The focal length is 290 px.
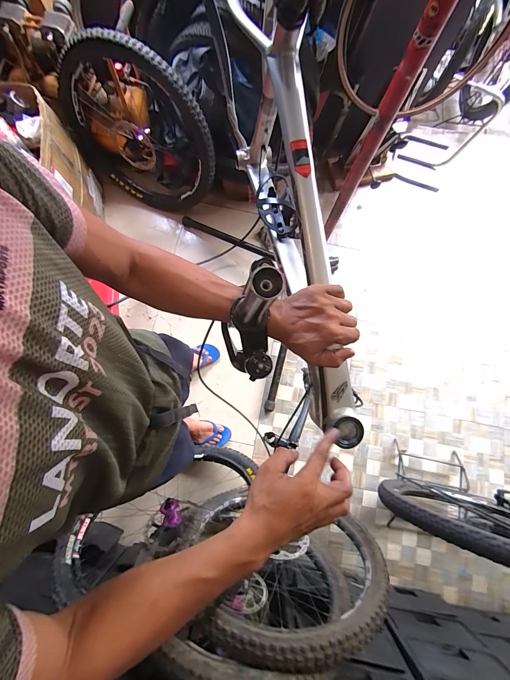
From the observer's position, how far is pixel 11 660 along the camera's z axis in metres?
0.225

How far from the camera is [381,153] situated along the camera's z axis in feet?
4.834

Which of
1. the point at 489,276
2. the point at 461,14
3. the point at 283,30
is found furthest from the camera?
the point at 489,276

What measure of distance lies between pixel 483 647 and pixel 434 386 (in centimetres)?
95.4

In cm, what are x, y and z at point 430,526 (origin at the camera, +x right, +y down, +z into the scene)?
(48.7, 51.5, 82.4)

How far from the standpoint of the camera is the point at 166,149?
1292 mm

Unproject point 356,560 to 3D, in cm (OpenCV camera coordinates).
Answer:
(43.6, 93.8, 126.8)

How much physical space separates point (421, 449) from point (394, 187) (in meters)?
1.413

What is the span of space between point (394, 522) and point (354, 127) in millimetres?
1866

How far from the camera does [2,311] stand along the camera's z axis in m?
0.199

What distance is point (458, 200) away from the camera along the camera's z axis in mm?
1668

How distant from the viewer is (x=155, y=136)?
1325 mm

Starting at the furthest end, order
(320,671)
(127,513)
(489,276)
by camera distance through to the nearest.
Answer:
1. (489,276)
2. (127,513)
3. (320,671)

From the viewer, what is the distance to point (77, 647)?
0.289m

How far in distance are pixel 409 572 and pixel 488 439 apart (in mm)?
717

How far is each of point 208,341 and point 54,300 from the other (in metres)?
1.197

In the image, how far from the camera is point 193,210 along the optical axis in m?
1.608

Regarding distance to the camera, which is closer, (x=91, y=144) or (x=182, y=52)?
(x=182, y=52)

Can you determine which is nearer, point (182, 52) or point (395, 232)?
point (182, 52)

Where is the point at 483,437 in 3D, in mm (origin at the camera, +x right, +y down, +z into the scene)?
(1107, 472, 1432)

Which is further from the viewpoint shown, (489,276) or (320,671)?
(489,276)

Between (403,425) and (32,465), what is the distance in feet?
5.064

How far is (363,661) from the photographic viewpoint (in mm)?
891
